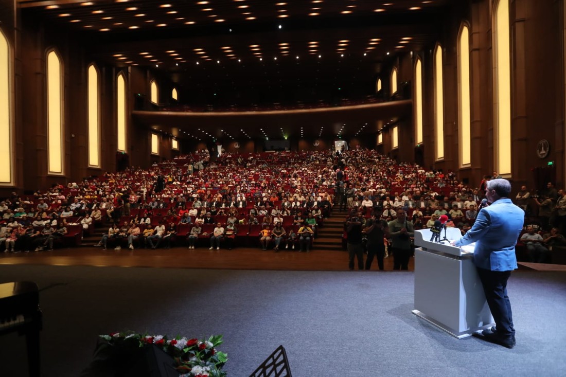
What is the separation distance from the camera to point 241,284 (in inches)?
175

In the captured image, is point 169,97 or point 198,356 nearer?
point 198,356

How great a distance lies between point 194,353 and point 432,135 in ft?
56.9

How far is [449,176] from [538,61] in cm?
574

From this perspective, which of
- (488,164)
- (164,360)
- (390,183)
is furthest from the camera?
(390,183)

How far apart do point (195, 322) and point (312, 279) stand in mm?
2021

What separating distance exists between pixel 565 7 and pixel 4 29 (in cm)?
1941

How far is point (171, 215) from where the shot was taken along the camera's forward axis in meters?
10.8

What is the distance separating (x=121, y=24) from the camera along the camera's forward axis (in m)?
16.0

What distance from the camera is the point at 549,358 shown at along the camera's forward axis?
7.75 ft

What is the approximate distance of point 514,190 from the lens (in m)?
10.2

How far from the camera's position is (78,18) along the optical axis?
14.9m

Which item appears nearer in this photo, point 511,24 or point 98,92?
point 511,24

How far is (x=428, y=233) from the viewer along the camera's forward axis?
317cm

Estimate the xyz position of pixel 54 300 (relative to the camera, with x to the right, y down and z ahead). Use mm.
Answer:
(-2878, 1408, 3936)

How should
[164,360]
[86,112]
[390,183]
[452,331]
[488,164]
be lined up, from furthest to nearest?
[86,112] > [390,183] > [488,164] > [452,331] > [164,360]

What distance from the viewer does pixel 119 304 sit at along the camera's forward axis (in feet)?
12.2

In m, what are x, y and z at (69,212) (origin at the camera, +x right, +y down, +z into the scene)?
(-7.80, 0.88, 11.38)

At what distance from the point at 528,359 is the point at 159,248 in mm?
9108

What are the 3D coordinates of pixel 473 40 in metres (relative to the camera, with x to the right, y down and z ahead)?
(7.36, -5.72, 12.05)

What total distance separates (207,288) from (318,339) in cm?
211

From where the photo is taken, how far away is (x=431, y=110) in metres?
16.8

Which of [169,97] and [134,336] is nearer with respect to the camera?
[134,336]
